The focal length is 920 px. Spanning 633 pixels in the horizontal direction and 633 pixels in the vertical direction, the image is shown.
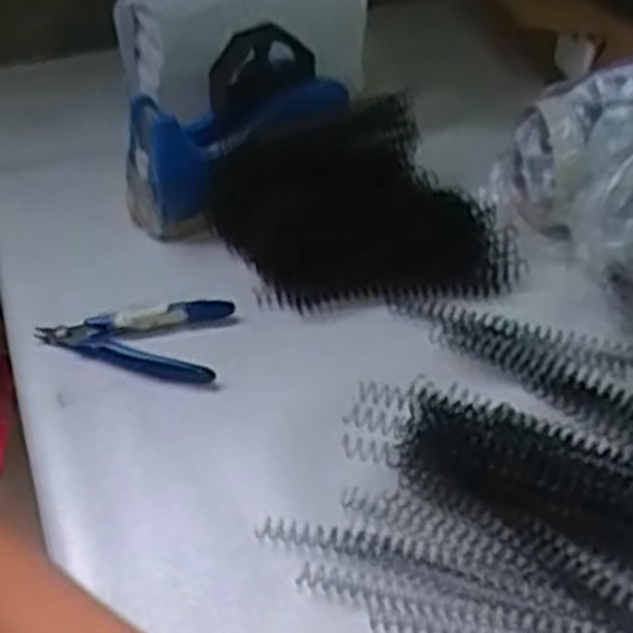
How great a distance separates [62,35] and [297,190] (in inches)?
13.84

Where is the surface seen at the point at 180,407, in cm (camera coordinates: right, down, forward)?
(-8.0, 5.4, 53.4)

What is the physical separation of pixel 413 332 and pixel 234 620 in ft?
0.75

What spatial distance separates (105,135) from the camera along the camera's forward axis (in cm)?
77.2

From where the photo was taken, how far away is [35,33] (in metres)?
0.84

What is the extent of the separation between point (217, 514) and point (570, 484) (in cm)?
17.9

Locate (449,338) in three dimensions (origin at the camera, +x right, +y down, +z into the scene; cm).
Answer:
(7.7, 1.5, 57.7)

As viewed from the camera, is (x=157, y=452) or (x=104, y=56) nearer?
(x=157, y=452)

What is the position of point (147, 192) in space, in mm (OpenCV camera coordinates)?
(-122, -88, 660)

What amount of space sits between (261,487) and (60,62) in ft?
1.90

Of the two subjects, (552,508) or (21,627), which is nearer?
(21,627)

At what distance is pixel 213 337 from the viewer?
1.910 ft

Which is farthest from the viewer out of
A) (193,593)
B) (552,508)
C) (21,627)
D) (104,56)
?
(104,56)

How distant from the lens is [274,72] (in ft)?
2.25

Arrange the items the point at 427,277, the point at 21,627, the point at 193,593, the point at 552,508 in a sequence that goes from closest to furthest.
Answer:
the point at 21,627
the point at 193,593
the point at 552,508
the point at 427,277

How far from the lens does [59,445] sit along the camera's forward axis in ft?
1.66

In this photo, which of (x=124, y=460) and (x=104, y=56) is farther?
(x=104, y=56)

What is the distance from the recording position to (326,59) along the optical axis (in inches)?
29.60

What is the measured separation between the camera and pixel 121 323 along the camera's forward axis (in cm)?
57.4

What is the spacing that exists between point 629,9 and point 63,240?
1.520 feet

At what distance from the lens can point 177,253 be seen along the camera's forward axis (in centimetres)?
64.4

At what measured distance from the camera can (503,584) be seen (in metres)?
0.45

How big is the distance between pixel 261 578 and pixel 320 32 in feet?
1.47
